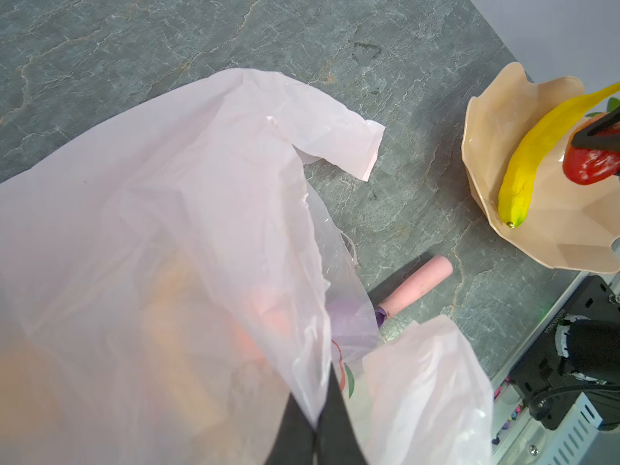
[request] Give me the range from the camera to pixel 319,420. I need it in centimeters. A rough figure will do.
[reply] 7cm
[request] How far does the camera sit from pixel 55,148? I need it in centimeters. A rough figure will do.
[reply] 26cm
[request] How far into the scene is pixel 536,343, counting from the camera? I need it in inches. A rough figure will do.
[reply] 13in
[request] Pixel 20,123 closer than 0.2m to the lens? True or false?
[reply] false
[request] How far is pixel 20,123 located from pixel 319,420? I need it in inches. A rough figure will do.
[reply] 15in
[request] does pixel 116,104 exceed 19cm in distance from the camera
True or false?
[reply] true
